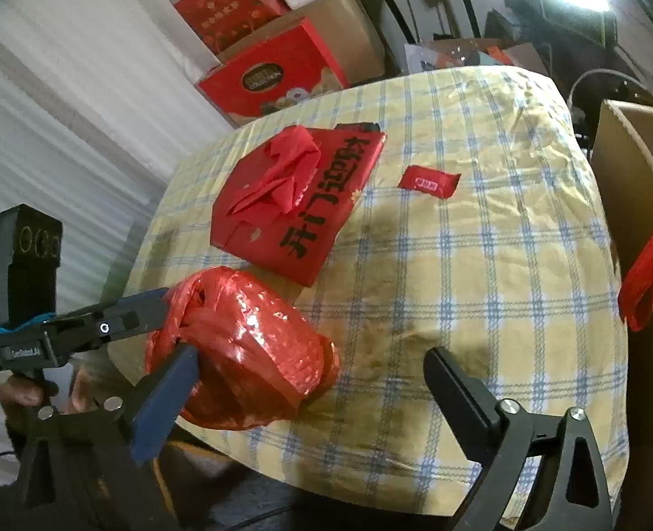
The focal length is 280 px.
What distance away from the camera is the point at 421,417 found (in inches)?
5.10

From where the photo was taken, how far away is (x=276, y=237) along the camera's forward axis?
0.22 meters

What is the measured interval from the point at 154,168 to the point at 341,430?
54.0cm

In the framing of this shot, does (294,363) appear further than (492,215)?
No

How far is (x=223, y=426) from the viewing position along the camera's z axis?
120mm

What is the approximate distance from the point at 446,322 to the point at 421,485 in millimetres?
96

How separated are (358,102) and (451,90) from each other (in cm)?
10.8

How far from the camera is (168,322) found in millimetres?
126

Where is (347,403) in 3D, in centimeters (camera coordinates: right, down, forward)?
(1.3, 8.3, 15.3)

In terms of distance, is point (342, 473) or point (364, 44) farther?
point (364, 44)

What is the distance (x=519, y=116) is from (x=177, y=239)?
0.41 m

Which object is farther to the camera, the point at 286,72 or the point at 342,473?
the point at 286,72

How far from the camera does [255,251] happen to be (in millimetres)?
220

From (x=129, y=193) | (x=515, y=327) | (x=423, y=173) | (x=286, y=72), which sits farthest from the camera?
(x=286, y=72)

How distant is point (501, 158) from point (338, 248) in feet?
0.48

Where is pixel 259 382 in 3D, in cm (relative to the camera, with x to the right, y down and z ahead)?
(-2.9, 5.3, 11.5)

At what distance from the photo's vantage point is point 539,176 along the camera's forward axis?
0.486 feet

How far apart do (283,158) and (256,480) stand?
291 mm

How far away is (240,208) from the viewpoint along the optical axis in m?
0.25

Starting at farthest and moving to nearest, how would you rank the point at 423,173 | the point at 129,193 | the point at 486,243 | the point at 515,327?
the point at 129,193, the point at 423,173, the point at 486,243, the point at 515,327

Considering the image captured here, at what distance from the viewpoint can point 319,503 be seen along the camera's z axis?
0.485ft

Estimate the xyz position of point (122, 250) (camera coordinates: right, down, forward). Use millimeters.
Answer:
(-470, -35, 517)

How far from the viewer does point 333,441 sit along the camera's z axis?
0.14m
